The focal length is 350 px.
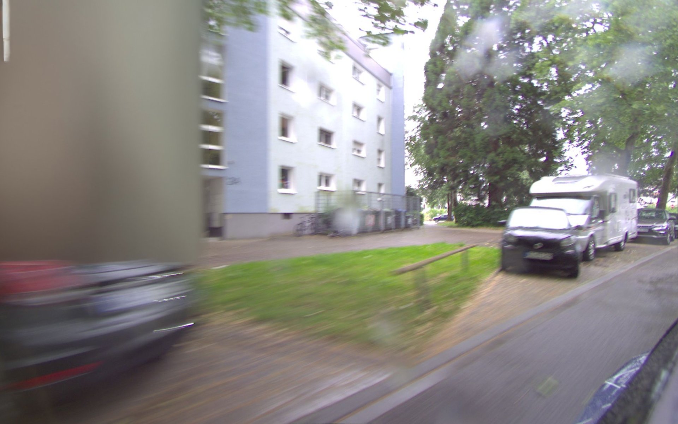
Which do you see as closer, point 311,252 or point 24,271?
point 24,271

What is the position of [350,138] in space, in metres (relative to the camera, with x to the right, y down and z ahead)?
(1.16, -4.79, 25.18)

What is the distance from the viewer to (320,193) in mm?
21757

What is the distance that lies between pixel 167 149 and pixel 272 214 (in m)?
5.85

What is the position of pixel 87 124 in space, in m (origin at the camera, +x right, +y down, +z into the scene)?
(-8.83, -2.89, 12.55)

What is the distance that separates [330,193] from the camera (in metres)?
22.8

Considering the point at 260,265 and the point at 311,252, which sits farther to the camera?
the point at 311,252

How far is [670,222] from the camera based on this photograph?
1537cm

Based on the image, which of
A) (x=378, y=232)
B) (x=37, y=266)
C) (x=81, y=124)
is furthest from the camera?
(x=378, y=232)

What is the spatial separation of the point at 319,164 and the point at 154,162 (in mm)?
9938

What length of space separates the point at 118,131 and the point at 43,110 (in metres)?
2.20

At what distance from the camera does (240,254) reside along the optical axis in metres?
10.7

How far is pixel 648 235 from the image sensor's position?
1582 centimetres

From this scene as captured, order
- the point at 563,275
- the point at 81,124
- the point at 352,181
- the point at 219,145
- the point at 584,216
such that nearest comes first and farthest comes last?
the point at 563,275
the point at 584,216
the point at 81,124
the point at 219,145
the point at 352,181

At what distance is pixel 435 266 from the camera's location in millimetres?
8255

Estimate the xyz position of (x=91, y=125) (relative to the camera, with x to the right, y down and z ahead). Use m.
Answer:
(-8.77, -2.84, 12.64)

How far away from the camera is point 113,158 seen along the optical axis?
1355 cm

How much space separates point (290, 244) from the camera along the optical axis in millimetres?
13602

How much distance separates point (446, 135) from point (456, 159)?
229 cm

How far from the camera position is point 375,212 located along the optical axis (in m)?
20.6

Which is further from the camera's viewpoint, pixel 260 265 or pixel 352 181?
pixel 352 181

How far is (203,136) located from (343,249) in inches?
435

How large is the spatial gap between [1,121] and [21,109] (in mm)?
658
